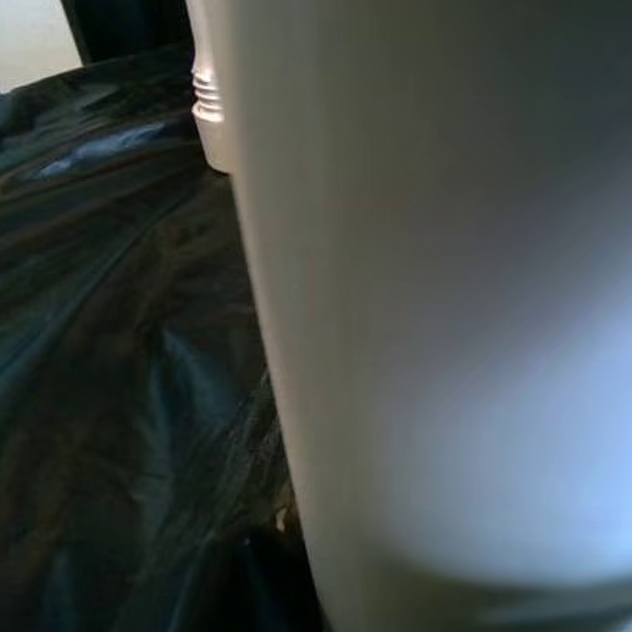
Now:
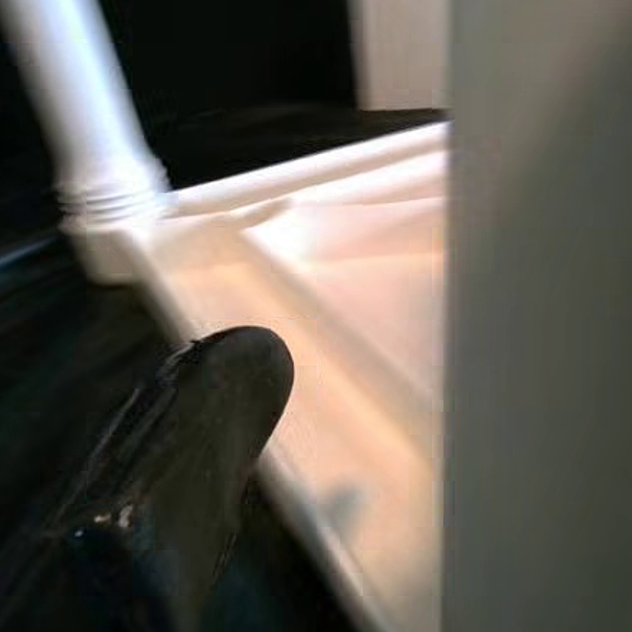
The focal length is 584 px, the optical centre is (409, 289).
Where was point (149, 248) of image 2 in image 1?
hidden
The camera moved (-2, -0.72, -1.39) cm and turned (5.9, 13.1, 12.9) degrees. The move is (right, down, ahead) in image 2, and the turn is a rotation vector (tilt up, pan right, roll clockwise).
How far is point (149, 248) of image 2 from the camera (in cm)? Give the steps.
In image 1: hidden, so can't triangulate
Depth ≈ 28.6 cm
